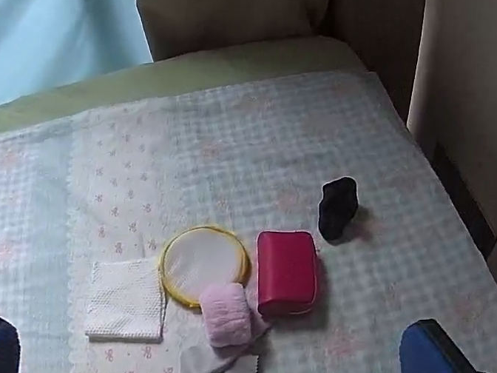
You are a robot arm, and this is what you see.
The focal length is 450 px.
**Question:** If the black sock at (337, 207) started tipping sideways toward the pink scrunchie, which side of the black sock at (337, 207), right or left as the camera sees it, would need a brace?
**Answer:** left

**Question:** If this image were mirrored left-to-right, would the black sock at (337, 207) then be to the right or left of the pink scrunchie?
**Answer:** left

